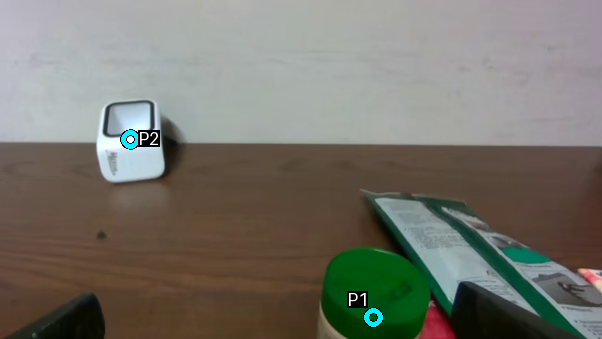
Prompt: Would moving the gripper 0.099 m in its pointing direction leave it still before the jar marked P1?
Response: no

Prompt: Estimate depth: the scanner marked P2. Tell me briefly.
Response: 0.476 m, roughly.

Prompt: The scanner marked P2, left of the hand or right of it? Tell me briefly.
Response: Left, I think.

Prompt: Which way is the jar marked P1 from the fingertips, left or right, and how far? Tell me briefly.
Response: About 0.058 m right, I think.

